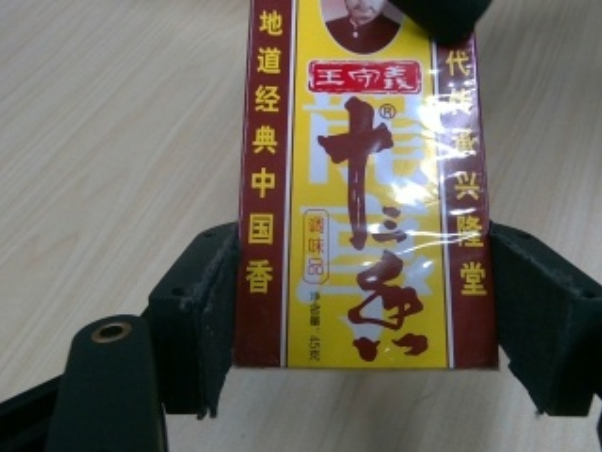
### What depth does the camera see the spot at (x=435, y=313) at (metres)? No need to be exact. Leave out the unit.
0.08

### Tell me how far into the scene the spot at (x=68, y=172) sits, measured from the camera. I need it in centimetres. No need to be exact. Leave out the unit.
24

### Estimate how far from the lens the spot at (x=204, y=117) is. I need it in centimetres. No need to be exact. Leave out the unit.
24

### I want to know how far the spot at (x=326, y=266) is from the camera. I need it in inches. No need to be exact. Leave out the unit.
3

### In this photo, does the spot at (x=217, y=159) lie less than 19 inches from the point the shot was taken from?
Yes.

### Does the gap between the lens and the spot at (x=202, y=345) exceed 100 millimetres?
No.

